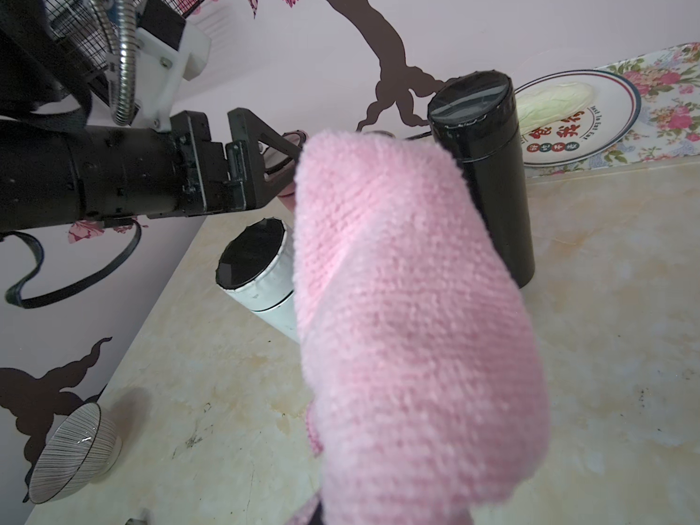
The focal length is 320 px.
If the photo were rotated 180 degrees, which side would the dark lid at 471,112 end up on, right or left?
Answer:
left
If the camera turned away from the dark lid by mistake, from which edge of the view would the dark lid leave, right or left?
Answer:
right
For someone behind the camera facing the same way, is the plate at 583,134 on their left-hand side?
Answer:
no
